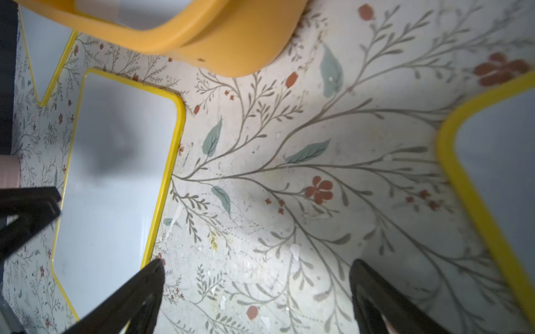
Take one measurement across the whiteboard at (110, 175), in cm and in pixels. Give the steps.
Actual size ≈ 30.1 cm
Edge pixels: (72, 307), (137, 87)
Apparent size = √((137 - 72)² + (307 - 87)²) = 229 px
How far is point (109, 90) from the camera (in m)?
0.23
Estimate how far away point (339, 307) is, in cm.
10.7
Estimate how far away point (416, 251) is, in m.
0.09
